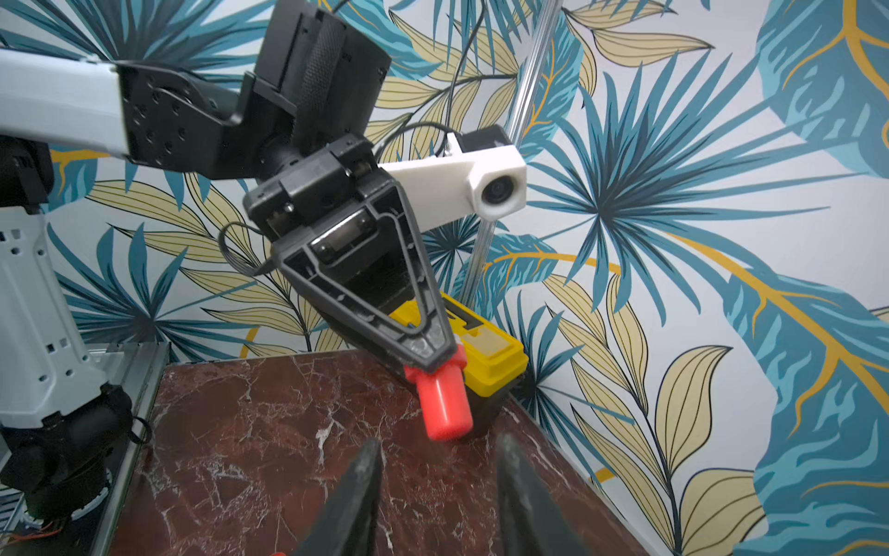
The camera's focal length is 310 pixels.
what's the forward distance to the red cap at 440,387 from the fingertips along the gripper's pointing direction
Use a full sentence.
The fingertips would come level with the red cap at 440,387 after a forward move of 25 mm.
